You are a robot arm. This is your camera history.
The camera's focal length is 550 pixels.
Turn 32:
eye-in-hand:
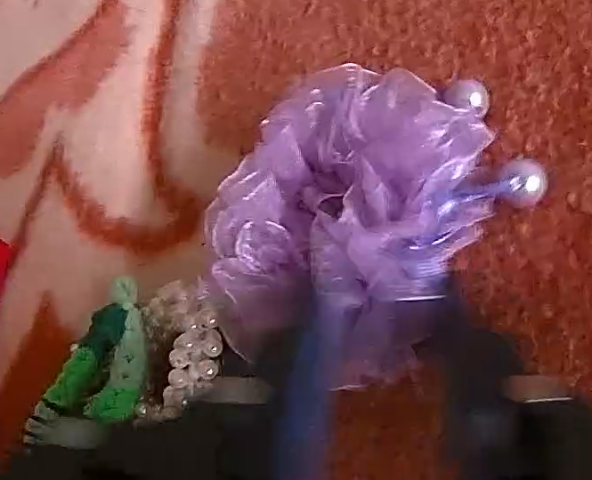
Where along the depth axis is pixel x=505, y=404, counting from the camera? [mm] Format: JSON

{"estimate_mm": 78}

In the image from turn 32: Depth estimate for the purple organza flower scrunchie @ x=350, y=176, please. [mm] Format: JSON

{"estimate_mm": 121}

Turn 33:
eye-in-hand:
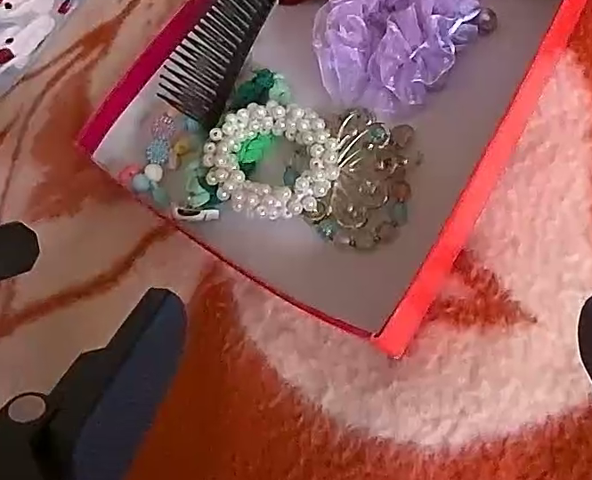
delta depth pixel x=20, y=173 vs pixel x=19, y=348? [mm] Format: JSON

{"estimate_mm": 108}

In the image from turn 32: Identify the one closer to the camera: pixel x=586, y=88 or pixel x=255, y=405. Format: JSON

{"estimate": "pixel x=255, y=405"}

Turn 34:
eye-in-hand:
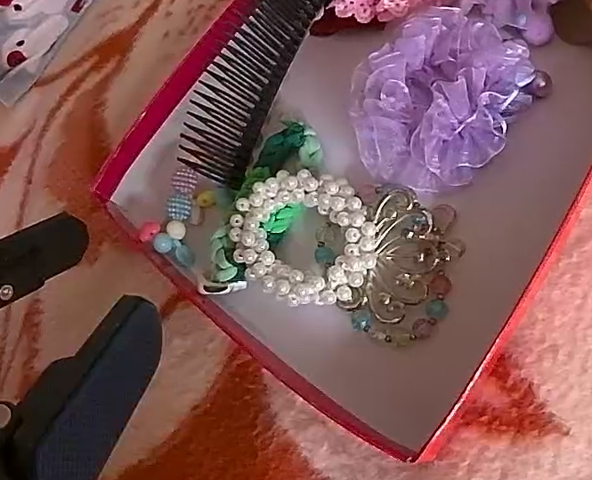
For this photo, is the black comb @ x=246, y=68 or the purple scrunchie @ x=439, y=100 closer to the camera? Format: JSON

{"estimate": "purple scrunchie"}

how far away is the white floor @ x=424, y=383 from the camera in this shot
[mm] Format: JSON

{"estimate_mm": 190}

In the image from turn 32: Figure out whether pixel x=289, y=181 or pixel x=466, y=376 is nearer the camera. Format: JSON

{"estimate": "pixel x=466, y=376"}

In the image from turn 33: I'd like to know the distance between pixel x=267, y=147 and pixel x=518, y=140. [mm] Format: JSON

{"estimate_mm": 112}

